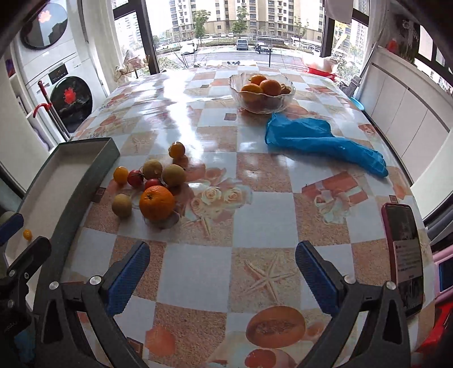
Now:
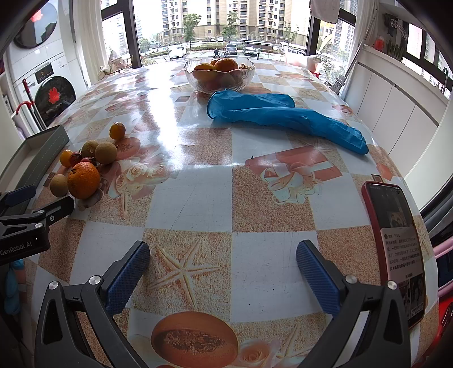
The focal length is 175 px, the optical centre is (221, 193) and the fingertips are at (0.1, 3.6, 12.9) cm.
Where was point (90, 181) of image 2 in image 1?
[168, 206]
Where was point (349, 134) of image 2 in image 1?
[374, 160]
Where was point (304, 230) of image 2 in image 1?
[343, 243]
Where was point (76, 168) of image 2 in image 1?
[151, 192]
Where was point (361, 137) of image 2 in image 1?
[383, 161]
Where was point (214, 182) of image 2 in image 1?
[281, 208]
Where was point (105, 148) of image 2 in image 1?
[174, 171]
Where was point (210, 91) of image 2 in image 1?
[254, 110]
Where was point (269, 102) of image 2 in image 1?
[312, 129]
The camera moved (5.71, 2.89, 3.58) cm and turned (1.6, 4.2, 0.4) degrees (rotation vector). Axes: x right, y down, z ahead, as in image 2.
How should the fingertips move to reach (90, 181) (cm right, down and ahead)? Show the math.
Match in image 1: (168, 206)
Lens distortion: too large to triangulate
Depth ≈ 12.7 cm
Right of the camera ≈ -12.1 cm
Down from the camera ≈ -1.2 cm
From the fingertips = (right, down, depth) − fingertips = (-12.1, -1.2, 12.7) − (0.1, 3.6, 12.9) = (-12.2, -4.8, -0.2) cm
If I closed now, would that point be between the fingertips? no
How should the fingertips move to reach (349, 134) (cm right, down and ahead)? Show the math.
Match in image 1: (374, 160)
Lens distortion: too large to triangulate
Depth ≈ 17.2 cm
Right of the camera ≈ 16.7 cm
Down from the camera ≈ -7.8 cm
From the fingertips = (right, down, depth) − fingertips = (16.7, -7.8, 17.2) − (0.1, 3.6, 12.9) = (16.6, -11.4, 4.3) cm
If I closed now, would that point be between the fingertips? no
